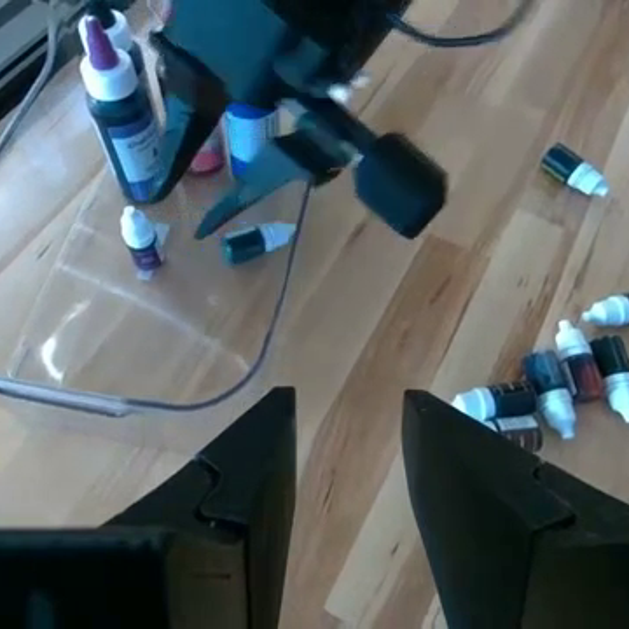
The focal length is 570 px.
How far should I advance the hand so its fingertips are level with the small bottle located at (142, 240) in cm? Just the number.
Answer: 23.1
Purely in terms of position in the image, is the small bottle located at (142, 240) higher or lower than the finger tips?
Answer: higher
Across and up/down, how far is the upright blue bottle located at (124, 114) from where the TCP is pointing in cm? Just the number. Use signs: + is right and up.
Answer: (-11.3, 5.6)
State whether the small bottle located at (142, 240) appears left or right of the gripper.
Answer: left
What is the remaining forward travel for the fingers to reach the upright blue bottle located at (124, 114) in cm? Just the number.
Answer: 23.9
